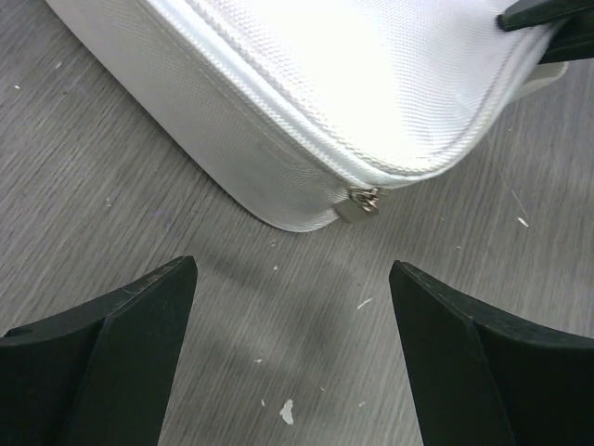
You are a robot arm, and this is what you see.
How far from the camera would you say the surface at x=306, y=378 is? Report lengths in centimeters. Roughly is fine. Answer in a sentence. Seen from the camera, the surface at x=306, y=378 lies at a depth of 17 cm.
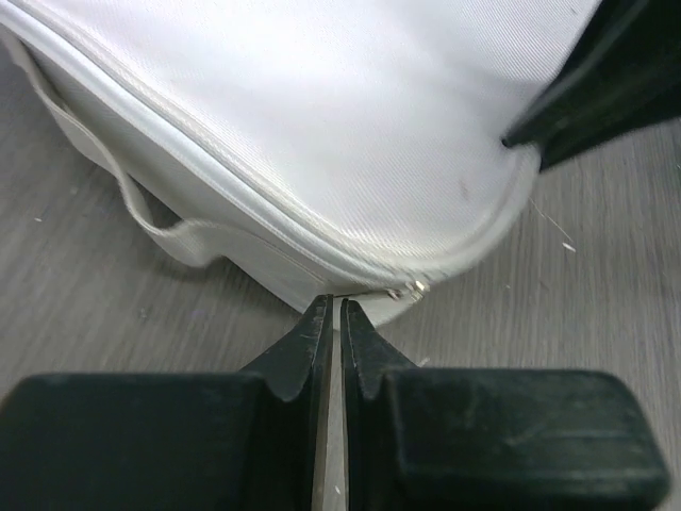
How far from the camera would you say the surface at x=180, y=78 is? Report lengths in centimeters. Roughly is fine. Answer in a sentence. Seen from the camera, the surface at x=180, y=78 lies at a depth of 14 cm.
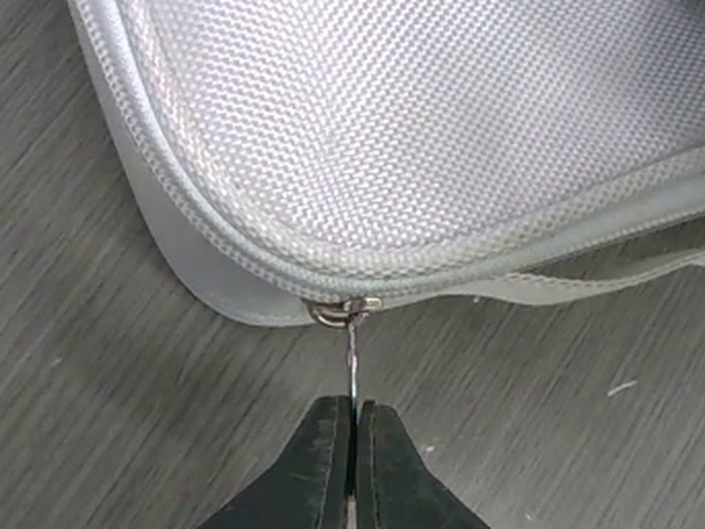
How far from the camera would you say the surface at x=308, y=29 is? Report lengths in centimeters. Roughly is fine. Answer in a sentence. Seen from the camera, the surface at x=308, y=29 lies at a depth of 14 cm.
